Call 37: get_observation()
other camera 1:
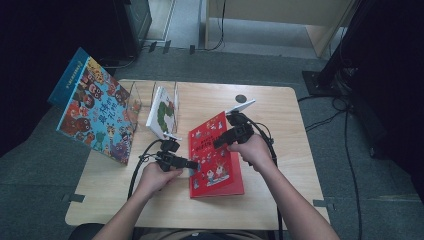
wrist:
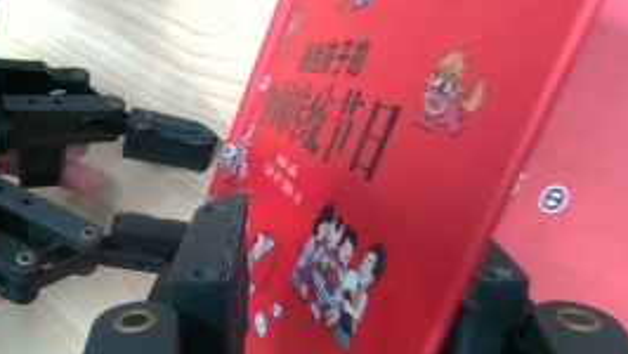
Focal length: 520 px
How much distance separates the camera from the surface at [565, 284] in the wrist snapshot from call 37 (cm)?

18.2

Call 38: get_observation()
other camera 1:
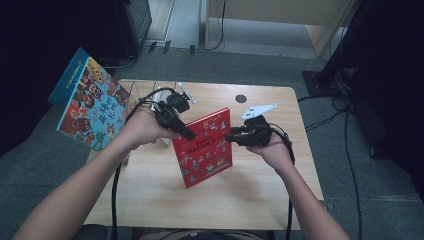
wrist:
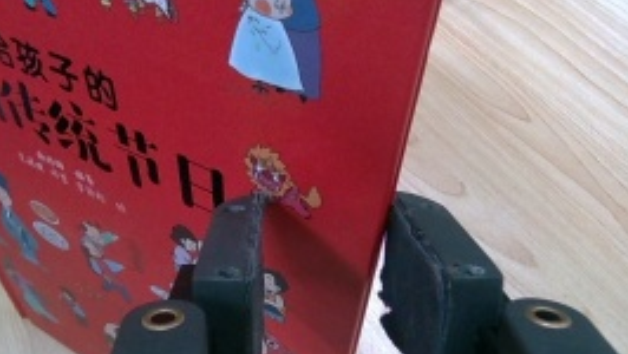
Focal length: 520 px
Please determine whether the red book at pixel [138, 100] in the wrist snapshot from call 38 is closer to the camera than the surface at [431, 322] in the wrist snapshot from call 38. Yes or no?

No

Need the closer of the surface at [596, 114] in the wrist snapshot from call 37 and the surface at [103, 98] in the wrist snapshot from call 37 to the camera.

surface at [596, 114] in the wrist snapshot from call 37

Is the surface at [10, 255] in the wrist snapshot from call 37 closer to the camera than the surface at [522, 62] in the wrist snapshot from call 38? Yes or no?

Yes

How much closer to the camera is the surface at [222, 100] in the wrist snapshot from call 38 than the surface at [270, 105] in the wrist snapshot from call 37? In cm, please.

10.8

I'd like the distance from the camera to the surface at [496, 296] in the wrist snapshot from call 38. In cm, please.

7.4

